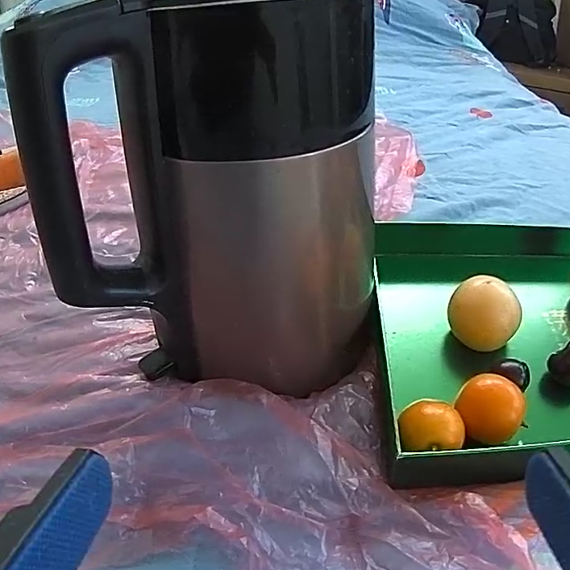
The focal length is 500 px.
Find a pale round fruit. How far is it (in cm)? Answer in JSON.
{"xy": [484, 313], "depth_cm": 30.6}
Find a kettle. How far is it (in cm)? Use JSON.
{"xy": [245, 186], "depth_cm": 21.9}
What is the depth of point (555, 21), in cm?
155.2
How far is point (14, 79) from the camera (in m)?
0.158
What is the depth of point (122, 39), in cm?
17.2
